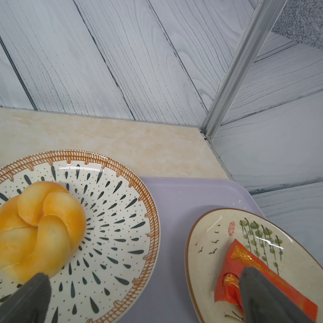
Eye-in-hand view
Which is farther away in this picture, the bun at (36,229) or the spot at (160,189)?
spot at (160,189)
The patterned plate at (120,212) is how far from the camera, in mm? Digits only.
221
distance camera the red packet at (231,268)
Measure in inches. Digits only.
8
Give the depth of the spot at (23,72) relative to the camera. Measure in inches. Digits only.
13
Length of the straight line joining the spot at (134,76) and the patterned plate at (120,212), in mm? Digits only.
278
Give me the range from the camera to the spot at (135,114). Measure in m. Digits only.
0.43
